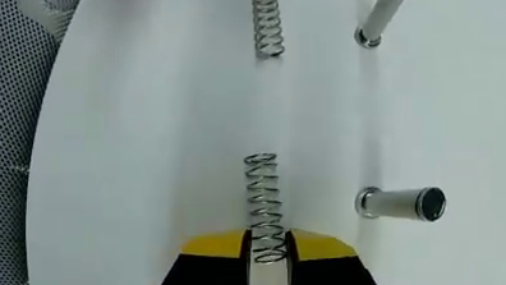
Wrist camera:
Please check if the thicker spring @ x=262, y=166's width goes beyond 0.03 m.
no
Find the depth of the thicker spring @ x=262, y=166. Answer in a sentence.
From where the picture was taken, the thicker spring @ x=262, y=166 is about 132 mm away.
